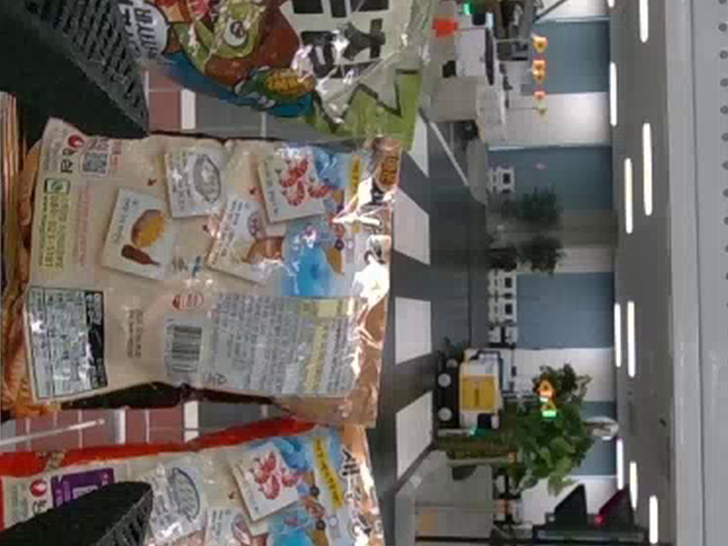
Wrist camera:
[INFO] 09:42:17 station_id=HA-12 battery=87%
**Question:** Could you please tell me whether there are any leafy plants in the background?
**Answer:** Yes, there are leafy green plants in the background.

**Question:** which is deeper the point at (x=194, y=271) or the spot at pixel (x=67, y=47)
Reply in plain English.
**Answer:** The more distant is the point at (x=194, y=271).

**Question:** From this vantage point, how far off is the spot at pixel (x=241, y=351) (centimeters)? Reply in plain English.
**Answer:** The spot at pixel (x=241, y=351) sits about 42.6 centimeters away.

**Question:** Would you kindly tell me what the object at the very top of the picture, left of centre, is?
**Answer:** It is a shiny, mostly green snack bag with cartoon artwork and Korean lettering.

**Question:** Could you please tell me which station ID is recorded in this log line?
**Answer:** Station HA-12.

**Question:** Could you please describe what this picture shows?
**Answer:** The picture, turned on its side, shows several snack packages up close with dark gripper fingers at the left, and a bright indoor space with plants, a striped floor and ceiling lights behind them.

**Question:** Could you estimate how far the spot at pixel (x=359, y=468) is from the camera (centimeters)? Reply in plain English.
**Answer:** About 45.1 centimeters.

